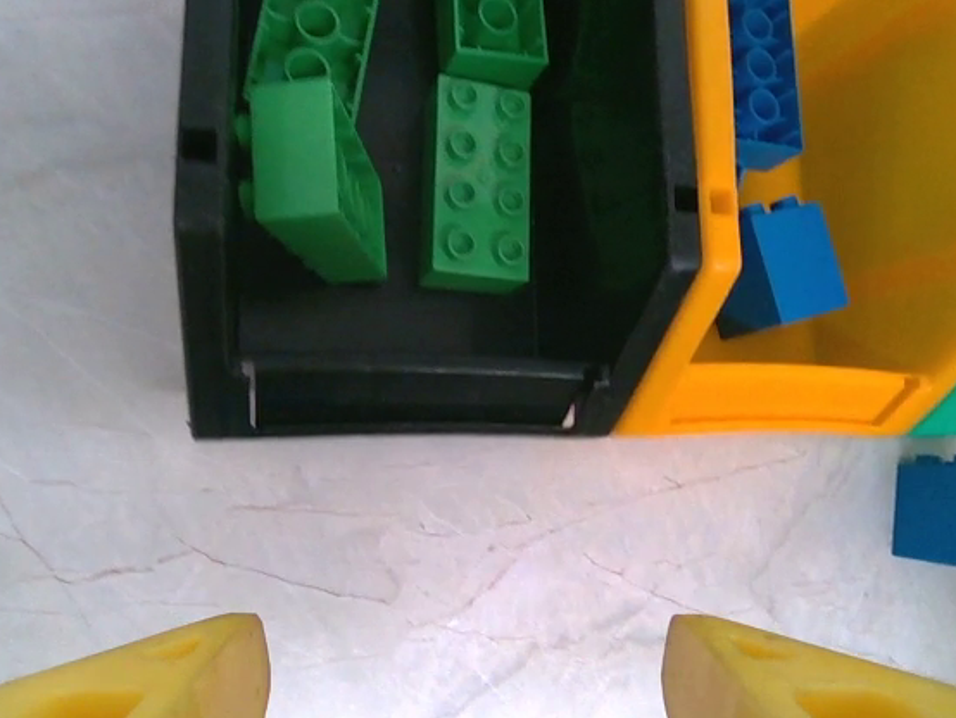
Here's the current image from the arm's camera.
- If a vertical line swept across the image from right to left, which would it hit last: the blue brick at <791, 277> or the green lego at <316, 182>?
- The green lego
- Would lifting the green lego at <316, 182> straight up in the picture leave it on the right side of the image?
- No
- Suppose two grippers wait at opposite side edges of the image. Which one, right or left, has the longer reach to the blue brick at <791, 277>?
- Left
